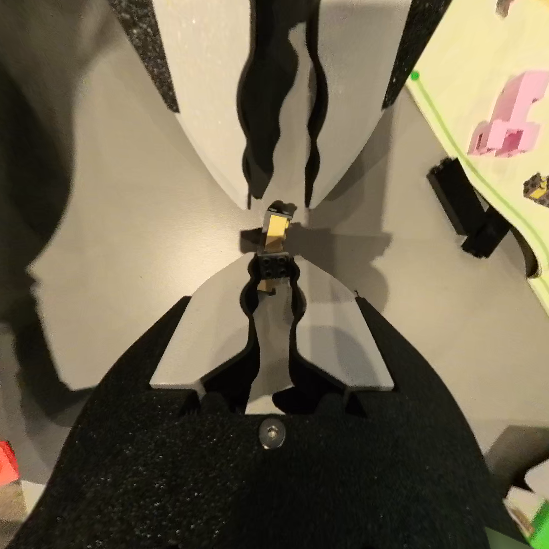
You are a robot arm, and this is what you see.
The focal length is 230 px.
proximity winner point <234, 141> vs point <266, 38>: Point <234, 141>
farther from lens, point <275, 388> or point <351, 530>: Point <275, 388>
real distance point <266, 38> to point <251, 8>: 8.4 cm
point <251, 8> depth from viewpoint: 6.4 cm
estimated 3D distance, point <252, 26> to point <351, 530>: 12.0 cm
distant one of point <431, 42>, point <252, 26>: Point <431, 42>
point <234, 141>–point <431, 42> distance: 13.2 cm
